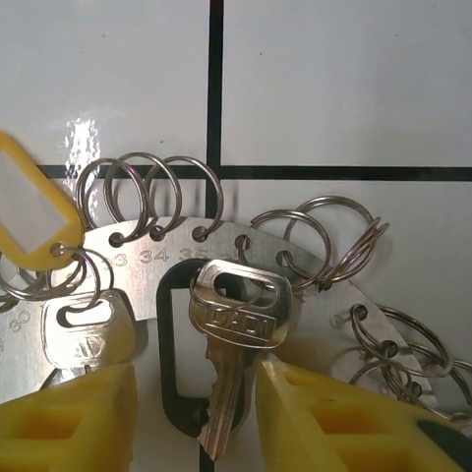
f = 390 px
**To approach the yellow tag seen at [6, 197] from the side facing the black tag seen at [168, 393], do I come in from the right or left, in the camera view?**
Right

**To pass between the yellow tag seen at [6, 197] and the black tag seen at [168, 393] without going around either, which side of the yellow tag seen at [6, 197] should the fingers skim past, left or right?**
Right

